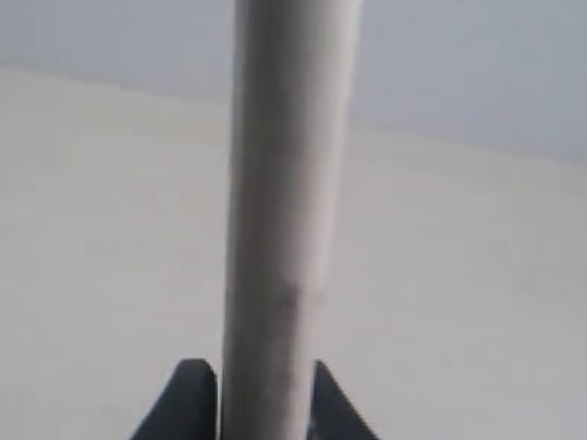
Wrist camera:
Which has the larger distance to the camera, the brush located at (288, 181) or the spot at pixel (378, 117)? Answer in JSON.
=> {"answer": "spot at pixel (378, 117)"}
Depth of the spot at pixel (76, 208) from the viewer (centimeters)? Answer in JSON.
=> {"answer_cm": 38.5}
Work out how far the spot at pixel (239, 414) is from the camera's viewpoint. In centimeters, please. Answer in JSON.
=> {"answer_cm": 8.4}
What's the length of the vector from the spot at pixel (110, 70) to the brush located at (288, 181) (centimeters)? Answer in JSON.
=> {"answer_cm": 41.5}
depth check: the spot at pixel (30, 194) vs the spot at pixel (110, 70), which is farther
Answer in JSON.
=> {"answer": "spot at pixel (110, 70)"}
The spot at pixel (463, 337) — depth (centimeters)? Answer in JSON.
=> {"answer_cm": 41.6}
For the log: distance between the spot at pixel (0, 45) and the spot at pixel (239, 414) (centimeters)? Answer in JSON.
=> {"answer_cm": 41.1}
